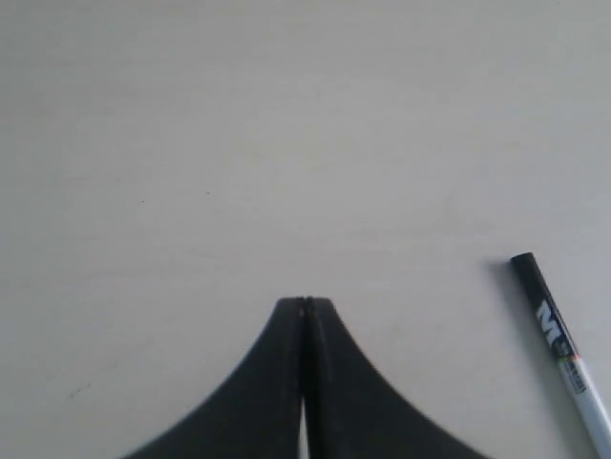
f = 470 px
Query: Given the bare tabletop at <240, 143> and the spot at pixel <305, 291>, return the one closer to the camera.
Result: The spot at pixel <305, 291>
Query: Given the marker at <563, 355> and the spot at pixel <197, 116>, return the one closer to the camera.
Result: The marker at <563, 355>
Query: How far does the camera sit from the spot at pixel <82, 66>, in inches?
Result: 15.6 inches
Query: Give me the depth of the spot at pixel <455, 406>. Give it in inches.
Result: 11.9 inches
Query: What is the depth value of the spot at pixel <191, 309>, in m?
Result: 0.313 metres
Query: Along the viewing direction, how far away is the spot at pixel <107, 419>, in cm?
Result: 28.0 centimetres
